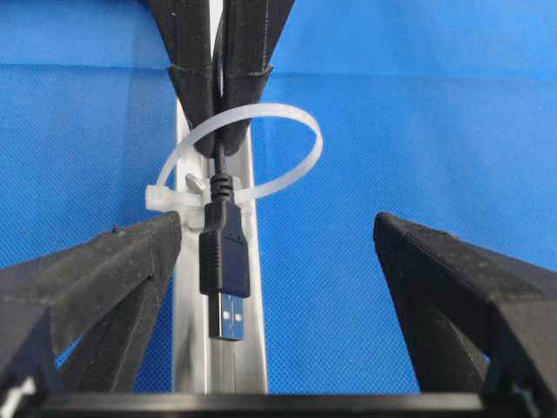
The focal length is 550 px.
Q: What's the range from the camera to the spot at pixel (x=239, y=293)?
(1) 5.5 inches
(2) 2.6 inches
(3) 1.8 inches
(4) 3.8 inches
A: (1)
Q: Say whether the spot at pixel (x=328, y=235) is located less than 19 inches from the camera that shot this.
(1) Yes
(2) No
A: (1)
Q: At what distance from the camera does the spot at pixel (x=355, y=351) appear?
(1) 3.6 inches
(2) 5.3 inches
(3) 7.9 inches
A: (3)
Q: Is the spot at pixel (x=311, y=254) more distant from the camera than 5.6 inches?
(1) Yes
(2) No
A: (1)
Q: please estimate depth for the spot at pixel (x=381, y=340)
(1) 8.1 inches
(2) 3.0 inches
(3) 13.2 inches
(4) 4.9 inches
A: (1)
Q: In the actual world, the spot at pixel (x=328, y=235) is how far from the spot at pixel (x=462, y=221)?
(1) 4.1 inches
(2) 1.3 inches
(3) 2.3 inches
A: (3)
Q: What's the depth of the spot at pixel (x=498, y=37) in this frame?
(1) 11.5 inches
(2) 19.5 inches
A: (1)
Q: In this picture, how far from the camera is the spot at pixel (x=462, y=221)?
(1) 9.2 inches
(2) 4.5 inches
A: (1)
